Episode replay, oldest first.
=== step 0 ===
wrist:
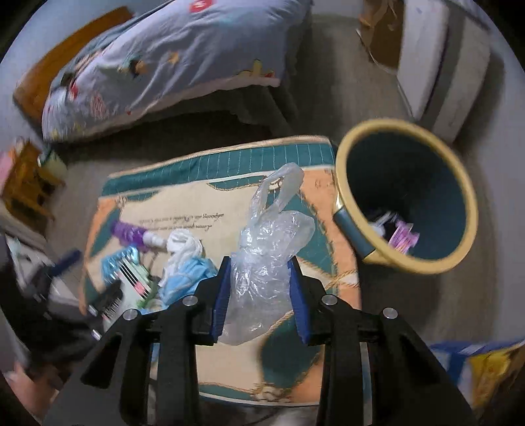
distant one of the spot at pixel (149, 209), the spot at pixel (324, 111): spot at pixel (324, 111)
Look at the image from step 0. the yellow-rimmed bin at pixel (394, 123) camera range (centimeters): 27.0
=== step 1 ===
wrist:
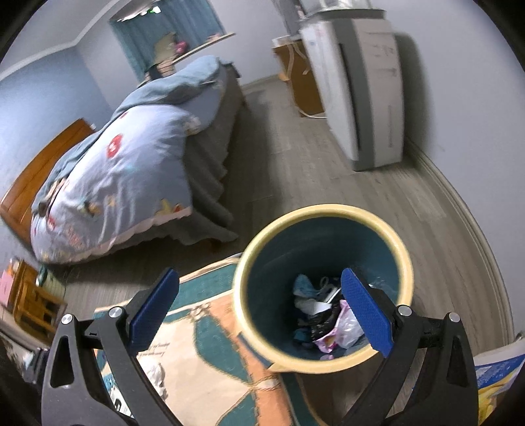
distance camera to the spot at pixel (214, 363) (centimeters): 24.5
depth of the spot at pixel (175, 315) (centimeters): 32.6
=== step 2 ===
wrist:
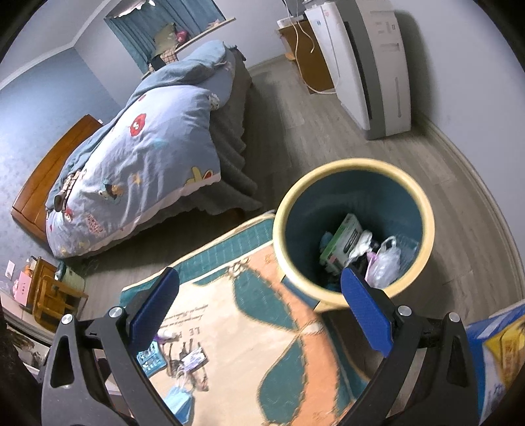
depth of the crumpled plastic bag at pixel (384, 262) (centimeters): 33.7
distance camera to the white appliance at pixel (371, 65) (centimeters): 45.3
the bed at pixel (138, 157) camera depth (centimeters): 47.5
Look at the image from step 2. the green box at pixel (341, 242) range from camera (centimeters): 42.1
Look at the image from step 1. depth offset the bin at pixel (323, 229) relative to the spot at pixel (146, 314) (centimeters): 28.2
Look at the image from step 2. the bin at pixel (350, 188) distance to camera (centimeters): 37.8
